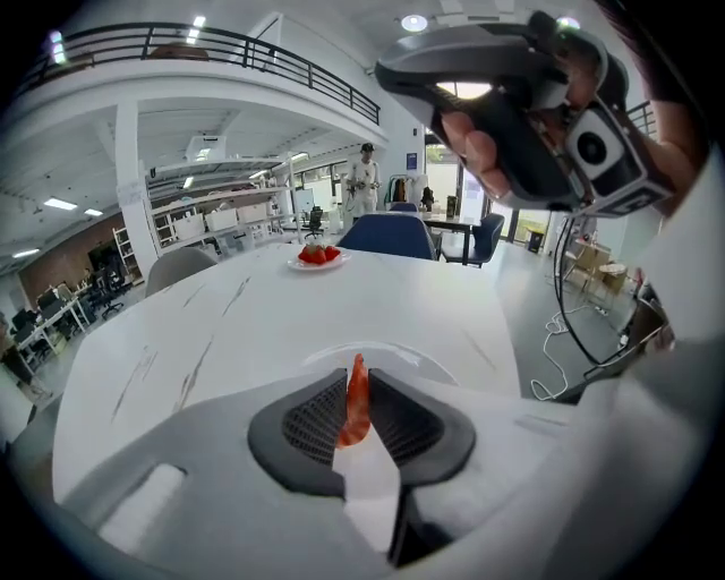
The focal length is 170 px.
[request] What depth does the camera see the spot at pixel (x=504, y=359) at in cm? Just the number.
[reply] 13.8
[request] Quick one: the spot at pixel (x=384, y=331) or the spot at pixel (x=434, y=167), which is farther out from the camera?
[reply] spot at pixel (x=434, y=167)
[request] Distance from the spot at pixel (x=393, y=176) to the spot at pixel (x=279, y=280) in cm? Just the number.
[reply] 499.8
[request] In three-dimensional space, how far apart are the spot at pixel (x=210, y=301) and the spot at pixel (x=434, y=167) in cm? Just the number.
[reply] 536.0
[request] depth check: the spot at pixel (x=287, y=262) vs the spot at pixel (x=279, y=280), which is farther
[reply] spot at pixel (x=287, y=262)
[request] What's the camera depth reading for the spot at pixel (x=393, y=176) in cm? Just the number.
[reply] 413.7
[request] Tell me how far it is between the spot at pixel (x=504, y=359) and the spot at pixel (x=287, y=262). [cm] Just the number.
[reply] 45.7
